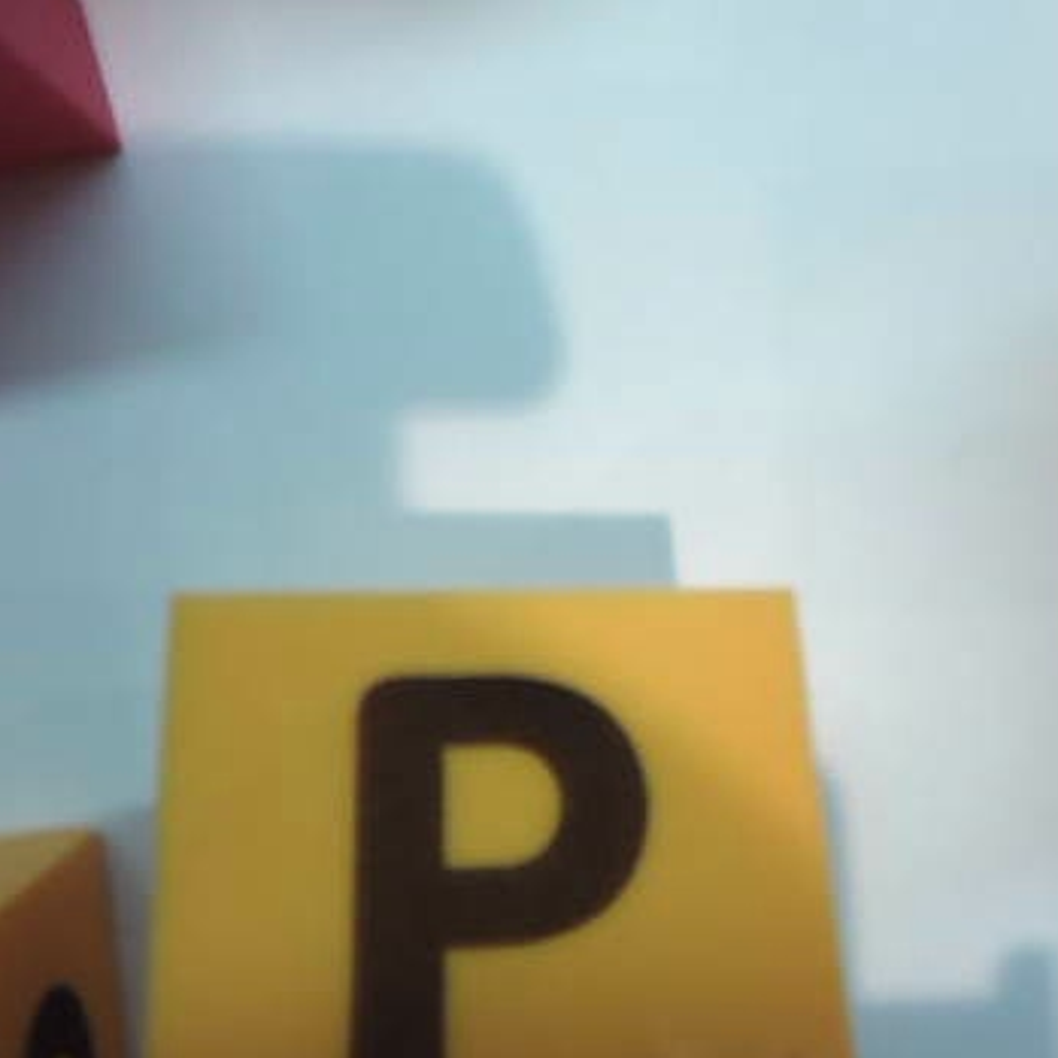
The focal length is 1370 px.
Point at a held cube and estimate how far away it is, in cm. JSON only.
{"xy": [486, 929], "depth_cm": 9.6}
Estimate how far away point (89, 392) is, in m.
0.152
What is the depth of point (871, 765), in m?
0.161
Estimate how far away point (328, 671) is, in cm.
10.1
